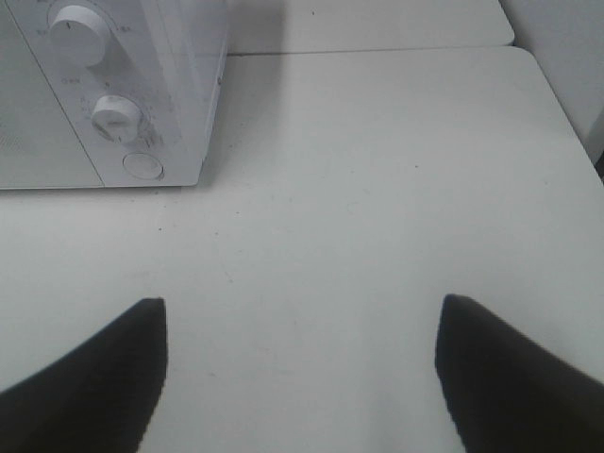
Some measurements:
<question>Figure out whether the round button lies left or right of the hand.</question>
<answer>Easy: left.</answer>
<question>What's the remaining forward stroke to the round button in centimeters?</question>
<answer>Approximately 33.0 cm.</answer>
